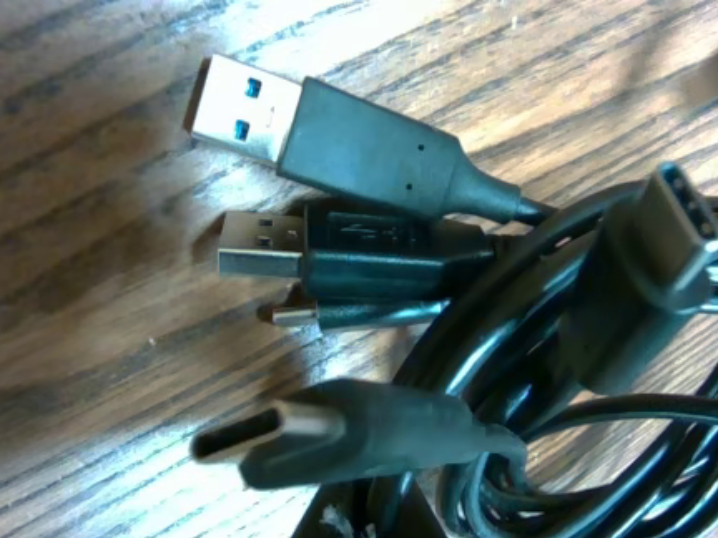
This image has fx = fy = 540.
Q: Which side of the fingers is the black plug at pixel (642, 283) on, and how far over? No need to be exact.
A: Right 4 cm
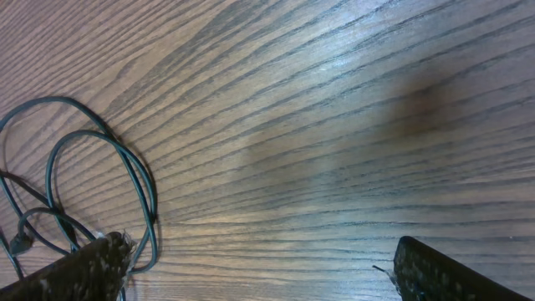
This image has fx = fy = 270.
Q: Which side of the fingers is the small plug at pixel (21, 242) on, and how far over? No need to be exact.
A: Left 28 cm
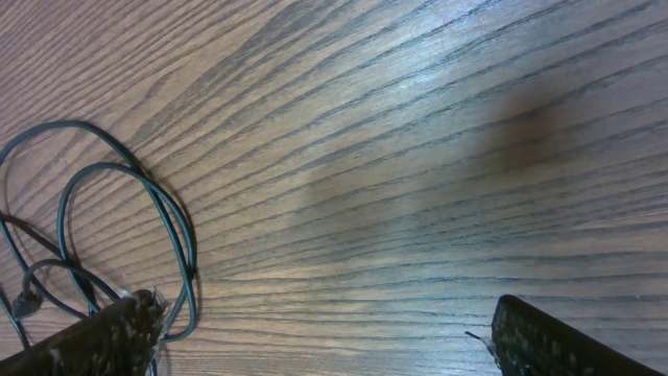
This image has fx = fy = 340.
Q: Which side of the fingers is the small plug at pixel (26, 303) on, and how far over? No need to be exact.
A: Left 28 cm
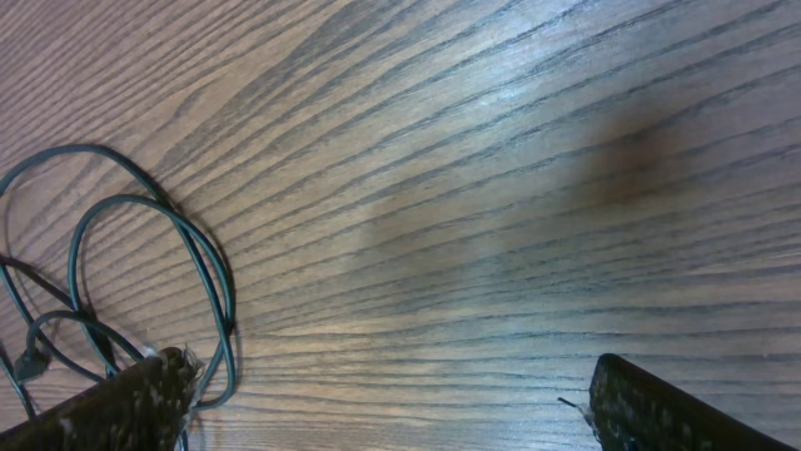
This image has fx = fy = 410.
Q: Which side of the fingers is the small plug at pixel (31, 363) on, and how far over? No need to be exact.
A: Left 28 cm
